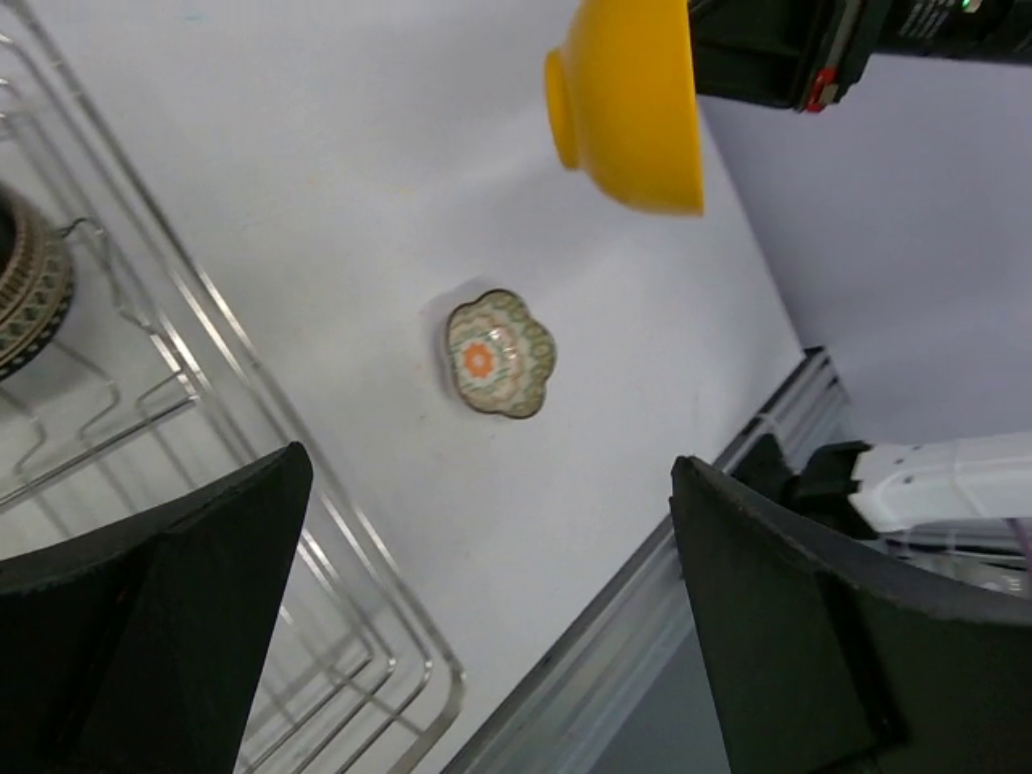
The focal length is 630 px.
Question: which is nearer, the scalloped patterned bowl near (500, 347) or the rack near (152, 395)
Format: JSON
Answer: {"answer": "rack"}

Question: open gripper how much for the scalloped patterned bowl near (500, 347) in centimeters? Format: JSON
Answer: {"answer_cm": 8.3}

